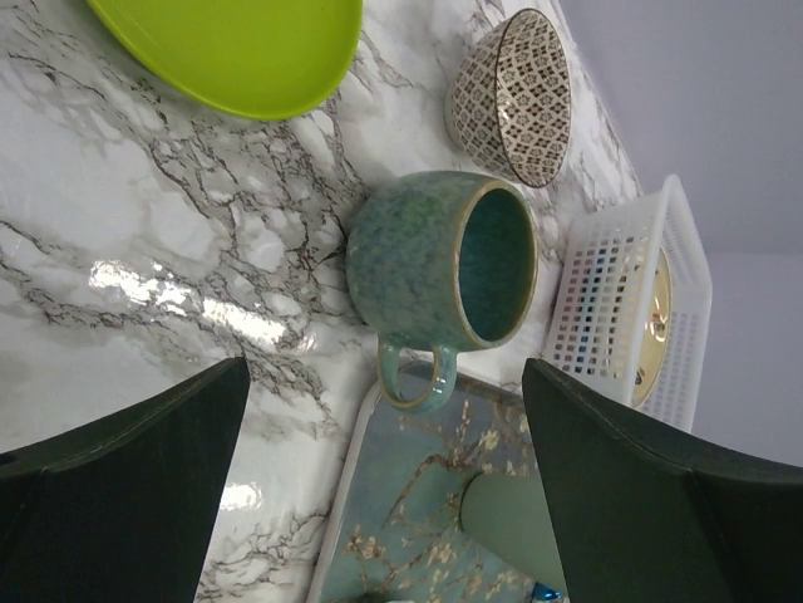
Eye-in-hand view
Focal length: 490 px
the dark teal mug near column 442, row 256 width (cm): 11.4
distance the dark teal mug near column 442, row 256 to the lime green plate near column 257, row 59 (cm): 13.0
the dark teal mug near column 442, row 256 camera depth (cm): 24.0
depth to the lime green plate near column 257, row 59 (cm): 23.6
